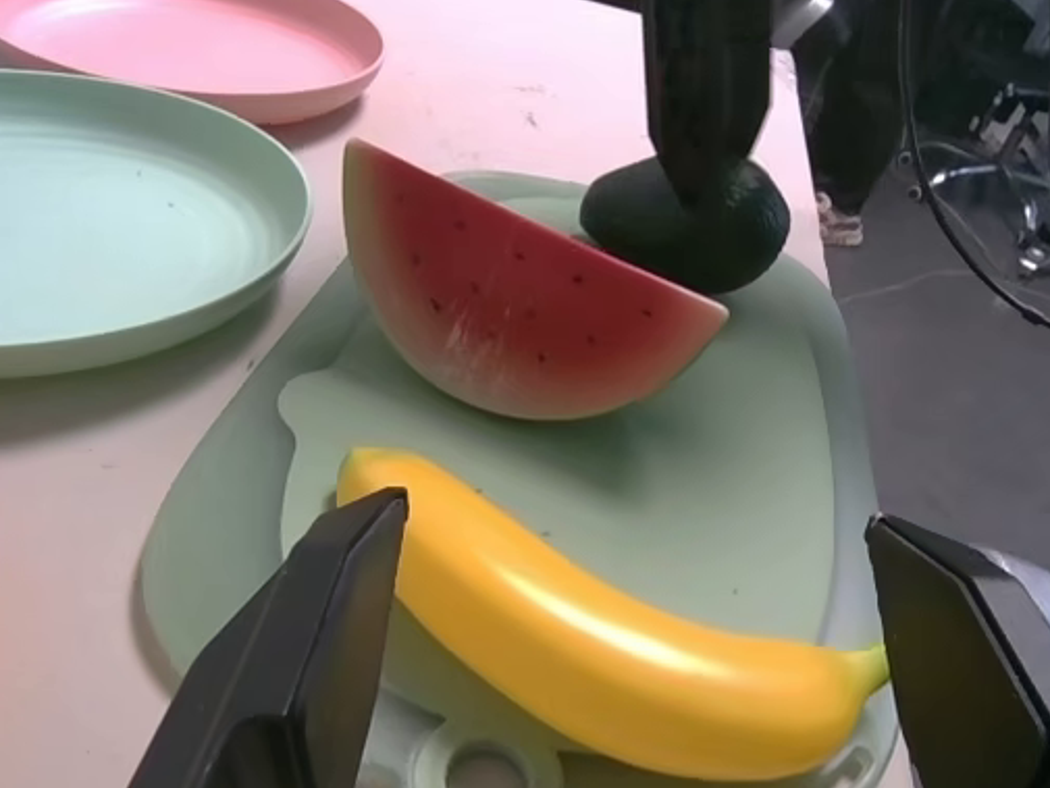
Determine the length of the watermelon wedge located at column 516, row 317. Answer in inches. A rough figure will do.
5 inches.
Depth of the banana located at column 678, row 697 from the viewer in inches? A rough figure will do.
7 inches.
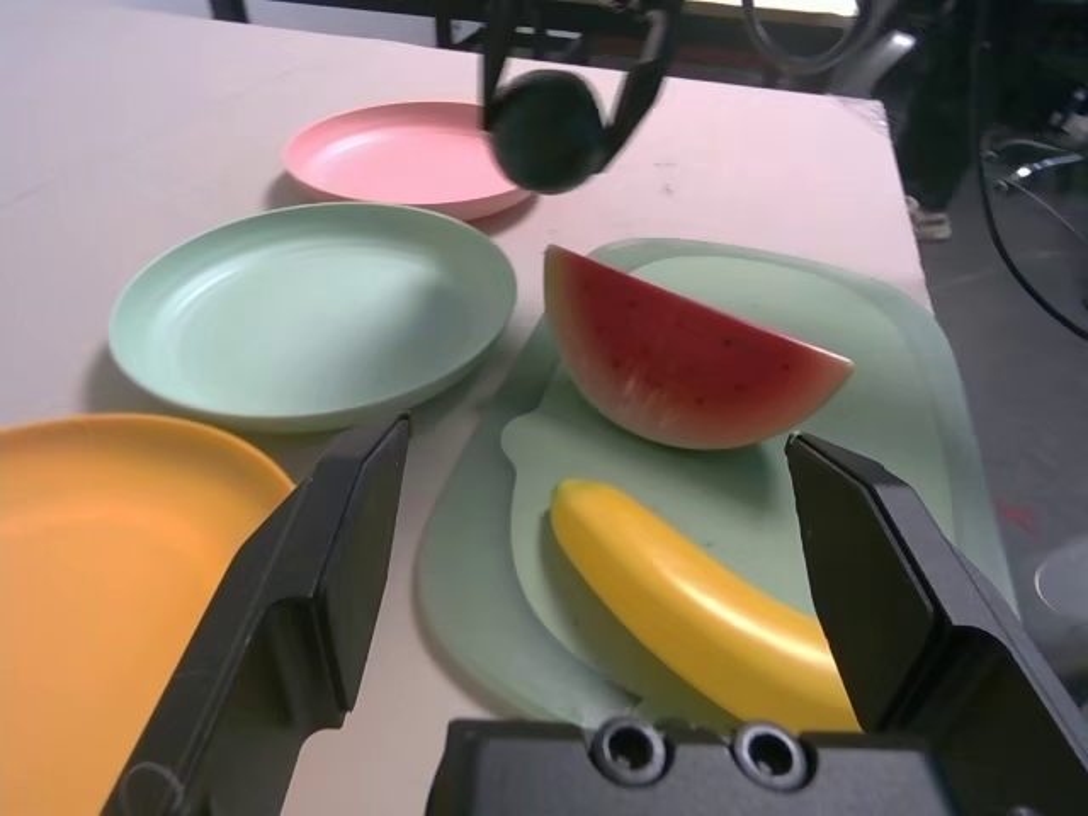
Depth of the pink plate located at column 417, row 153 from the viewer in inches? A rough figure will do.
21 inches.
